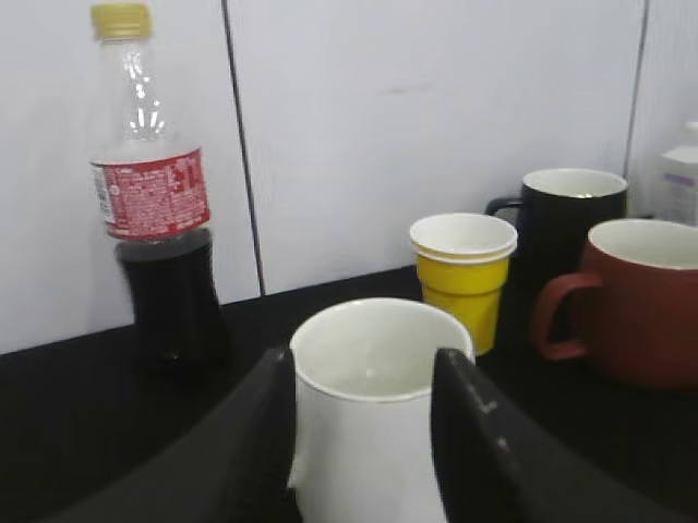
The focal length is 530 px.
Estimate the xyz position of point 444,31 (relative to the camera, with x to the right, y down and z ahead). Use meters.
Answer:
(0.081, -0.182, 0.461)

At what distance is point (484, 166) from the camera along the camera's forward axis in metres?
0.52

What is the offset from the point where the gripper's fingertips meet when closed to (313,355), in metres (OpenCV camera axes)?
(-0.018, 0.019, 0.121)

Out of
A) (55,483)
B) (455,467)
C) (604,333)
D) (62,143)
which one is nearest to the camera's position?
(455,467)

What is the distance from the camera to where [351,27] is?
43.1 cm

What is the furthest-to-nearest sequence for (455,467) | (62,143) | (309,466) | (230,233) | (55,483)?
(230,233)
(62,143)
(55,483)
(309,466)
(455,467)

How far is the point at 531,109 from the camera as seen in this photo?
1.702ft

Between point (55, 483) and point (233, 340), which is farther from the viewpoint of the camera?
point (233, 340)

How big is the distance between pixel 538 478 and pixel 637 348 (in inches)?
11.53

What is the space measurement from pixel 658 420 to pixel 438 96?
305 millimetres

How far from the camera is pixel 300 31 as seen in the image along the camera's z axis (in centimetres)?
41.8

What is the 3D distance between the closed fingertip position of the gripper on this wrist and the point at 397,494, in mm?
113

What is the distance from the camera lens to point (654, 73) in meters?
0.56

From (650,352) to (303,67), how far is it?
315 millimetres

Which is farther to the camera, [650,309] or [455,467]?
[650,309]

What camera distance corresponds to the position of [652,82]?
562mm

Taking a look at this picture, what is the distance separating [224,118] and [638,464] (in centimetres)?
35.2

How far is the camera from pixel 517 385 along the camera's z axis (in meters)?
0.34

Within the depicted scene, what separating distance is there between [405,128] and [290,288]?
177mm

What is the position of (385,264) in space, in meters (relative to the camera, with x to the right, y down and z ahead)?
(0.035, 0.020, 0.514)

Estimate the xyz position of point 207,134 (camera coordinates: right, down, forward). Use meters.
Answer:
(-0.110, -0.085, 0.418)

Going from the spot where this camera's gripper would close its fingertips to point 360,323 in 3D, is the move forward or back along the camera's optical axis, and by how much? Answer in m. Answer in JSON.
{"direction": "forward", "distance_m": 0.147}

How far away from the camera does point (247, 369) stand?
369 millimetres

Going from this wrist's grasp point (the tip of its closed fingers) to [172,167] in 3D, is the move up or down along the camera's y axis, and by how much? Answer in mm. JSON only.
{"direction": "up", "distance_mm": 79}

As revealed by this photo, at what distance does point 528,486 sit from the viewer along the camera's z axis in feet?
0.22

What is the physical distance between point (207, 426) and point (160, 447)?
0.25 meters

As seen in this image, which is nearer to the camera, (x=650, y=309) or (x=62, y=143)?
(x=650, y=309)
